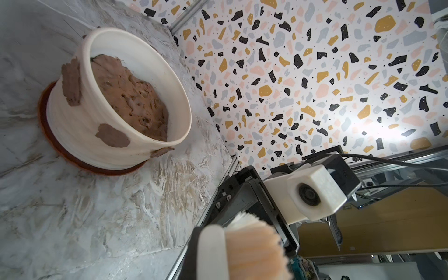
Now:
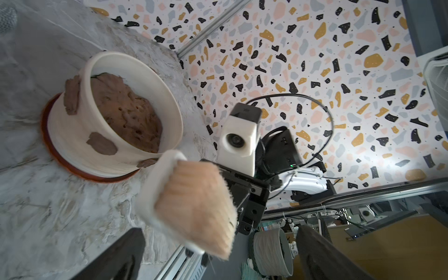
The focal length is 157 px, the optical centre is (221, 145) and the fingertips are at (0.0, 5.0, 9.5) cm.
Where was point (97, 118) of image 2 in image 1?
[104, 107]
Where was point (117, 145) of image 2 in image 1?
[129, 137]
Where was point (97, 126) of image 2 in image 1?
[105, 116]
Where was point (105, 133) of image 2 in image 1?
[116, 123]
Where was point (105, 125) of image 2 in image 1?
[114, 114]
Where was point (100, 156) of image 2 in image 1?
[111, 149]
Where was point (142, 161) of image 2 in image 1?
[155, 151]
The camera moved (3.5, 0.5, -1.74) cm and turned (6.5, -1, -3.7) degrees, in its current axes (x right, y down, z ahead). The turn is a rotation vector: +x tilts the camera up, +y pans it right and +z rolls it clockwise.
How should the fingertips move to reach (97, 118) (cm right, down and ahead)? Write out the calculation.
Match in image 1: (104, 107)
Lens distortion: small
Without the rotation = (104, 107) rotated by (-6.5, 1, 3.7) degrees = (113, 119)
Parallax in x = 113 - 97 = 16 px
Pixels from centre = 113 - 221 = -108 px
Depth = (focal length * move right - pixels from centre * move ahead) / parallax = (157 * 3.5 - (-108) * (-1.74)) / 16 = (549.5 - 187.92) / 16 = 361.58 / 16 = 22.6 cm
Right of the camera ≈ -17.8 cm
Down from the camera ≈ -3.7 cm
From the fingertips = (right, down, depth) - fingertips = (-17.8, -3.7, 22.6) - (0.0, 5.0, 9.5) = (-17.8, -8.7, 13.1) cm
Between the fingers? no
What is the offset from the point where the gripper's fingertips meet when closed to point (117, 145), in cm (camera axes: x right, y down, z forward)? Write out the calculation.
Match in image 1: (129, 137)
Lens distortion: small
Without the rotation = (129, 137) rotated by (-6.5, 1, 3.7) degrees = (133, 149)
Parallax in x = 133 - 117 = 16 px
Pixels from centre = 133 - 221 = -88 px
Depth = (focal length * move right - pixels from centre * move ahead) / parallax = (157 * 3.5 - (-88) * (-1.74)) / 16 = (549.5 - 153.12) / 16 = 396.38 / 16 = 24.8 cm
Right of the camera = (x - centre x) * depth / focal length = (117 - 221) * 24.8 / 157 = -16.4 cm
Down from the camera = (y - centre y) * depth / focal length = (145 - 145) * 24.8 / 157 = 0.0 cm
From the fingertips = (right, down, depth) - fingertips = (-16.4, 0.0, 24.8) - (0.0, 5.0, 9.5) = (-16.4, -5.0, 15.3) cm
Between the fingers? no
